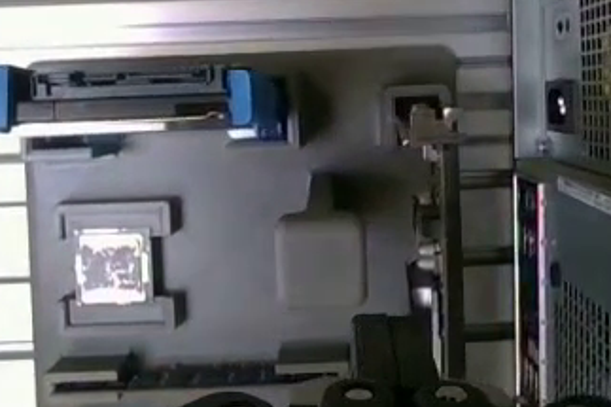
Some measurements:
open gripper how much for the square silver processor chip in inches? 1.5 inches or so.
